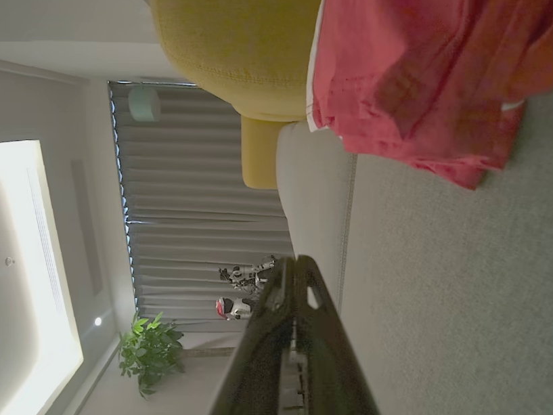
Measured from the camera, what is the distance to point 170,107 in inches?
146.06

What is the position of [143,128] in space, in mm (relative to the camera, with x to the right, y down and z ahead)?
(-1425, -838, 3738)

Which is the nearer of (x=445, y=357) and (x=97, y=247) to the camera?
(x=445, y=357)

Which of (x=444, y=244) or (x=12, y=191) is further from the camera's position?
(x=12, y=191)

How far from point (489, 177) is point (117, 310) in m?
4.51

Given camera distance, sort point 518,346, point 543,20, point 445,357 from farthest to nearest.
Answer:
1. point 445,357
2. point 518,346
3. point 543,20

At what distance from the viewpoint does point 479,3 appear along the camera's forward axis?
0.11 metres

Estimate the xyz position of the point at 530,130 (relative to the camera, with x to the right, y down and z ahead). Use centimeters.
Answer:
(11.1, -3.4, 14.3)

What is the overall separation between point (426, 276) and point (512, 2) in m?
0.16

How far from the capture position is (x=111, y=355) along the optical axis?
371.0cm

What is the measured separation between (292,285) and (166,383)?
3902 millimetres

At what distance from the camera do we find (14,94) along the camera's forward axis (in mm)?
2638

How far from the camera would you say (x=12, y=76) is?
261.5cm

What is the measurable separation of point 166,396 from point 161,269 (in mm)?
1450

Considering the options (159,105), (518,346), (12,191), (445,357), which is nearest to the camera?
(518,346)

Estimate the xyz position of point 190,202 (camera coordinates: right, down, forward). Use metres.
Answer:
(-0.990, -0.046, 3.930)

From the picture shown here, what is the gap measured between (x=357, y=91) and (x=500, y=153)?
7.1cm

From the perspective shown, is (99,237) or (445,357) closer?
(445,357)

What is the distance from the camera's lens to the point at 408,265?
24.2cm

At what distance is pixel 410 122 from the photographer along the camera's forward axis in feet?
0.40

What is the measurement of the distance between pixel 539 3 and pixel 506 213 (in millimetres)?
88

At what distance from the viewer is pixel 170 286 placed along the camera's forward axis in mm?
4109

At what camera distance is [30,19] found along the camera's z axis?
1701 millimetres
